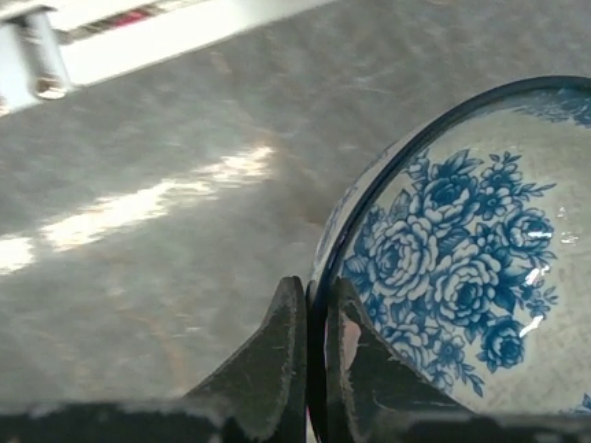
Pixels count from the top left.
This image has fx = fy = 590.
Comparing point [207, 161] and the blue-flowered bowl at [547, 258], the more distant object is point [207, 161].
Comparing point [402, 439] and point [199, 377], the more distant object is point [199, 377].
Comparing point [427, 185] and point [266, 294], the more distant object is point [266, 294].
Comparing point [292, 170] and point [523, 369], the more distant object is point [292, 170].
From point [207, 161] to point [402, 439] it is 26.6 cm.
